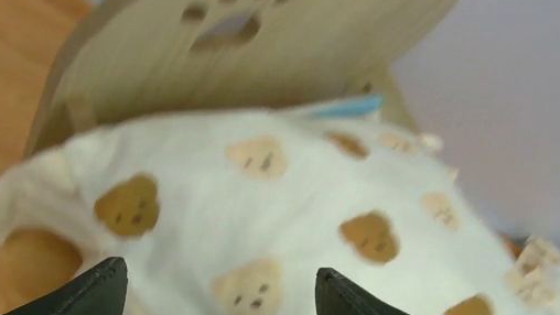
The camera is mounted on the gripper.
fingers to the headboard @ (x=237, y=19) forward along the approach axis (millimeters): 202
